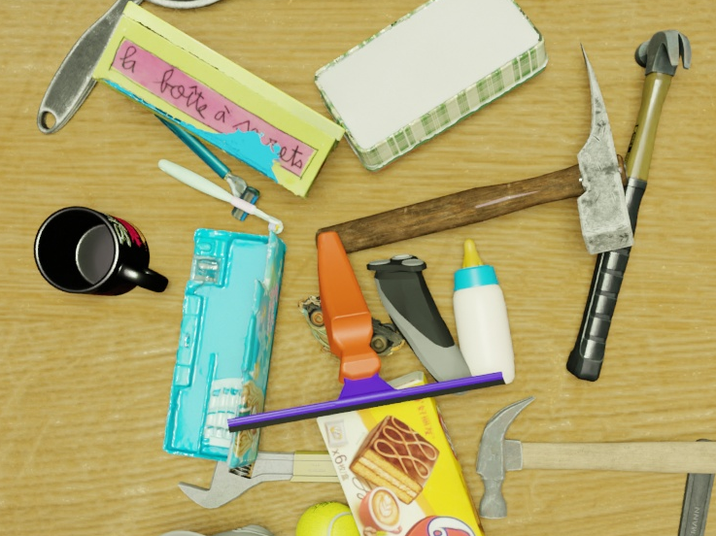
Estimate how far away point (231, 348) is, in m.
0.80
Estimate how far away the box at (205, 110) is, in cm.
83.9
